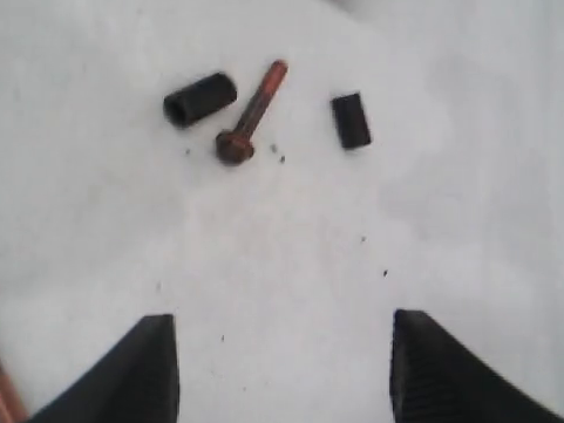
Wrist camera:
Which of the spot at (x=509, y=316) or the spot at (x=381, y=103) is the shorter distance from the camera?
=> spot at (x=381, y=103)
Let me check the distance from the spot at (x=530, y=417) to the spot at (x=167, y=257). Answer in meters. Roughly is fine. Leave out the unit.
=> 0.21
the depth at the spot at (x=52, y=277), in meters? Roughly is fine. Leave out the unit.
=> 0.23
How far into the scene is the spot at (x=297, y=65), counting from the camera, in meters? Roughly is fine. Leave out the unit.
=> 0.35
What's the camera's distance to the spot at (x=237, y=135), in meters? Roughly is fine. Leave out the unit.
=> 0.29
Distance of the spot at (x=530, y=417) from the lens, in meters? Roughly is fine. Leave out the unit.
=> 0.08
